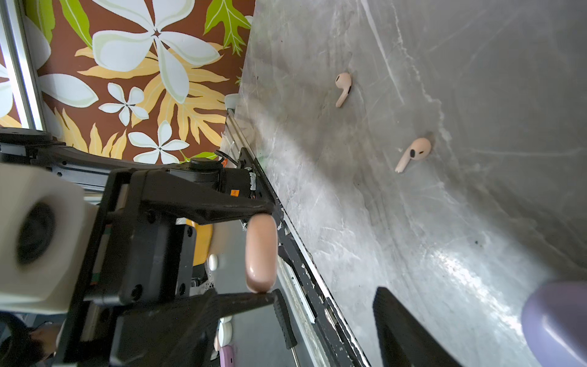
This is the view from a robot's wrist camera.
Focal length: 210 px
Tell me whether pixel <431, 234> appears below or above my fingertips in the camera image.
above
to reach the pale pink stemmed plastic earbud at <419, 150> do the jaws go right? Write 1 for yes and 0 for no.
1
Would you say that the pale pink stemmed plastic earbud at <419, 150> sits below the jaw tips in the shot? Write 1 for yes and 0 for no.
0
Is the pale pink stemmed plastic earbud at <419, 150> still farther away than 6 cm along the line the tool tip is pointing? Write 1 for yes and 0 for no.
1
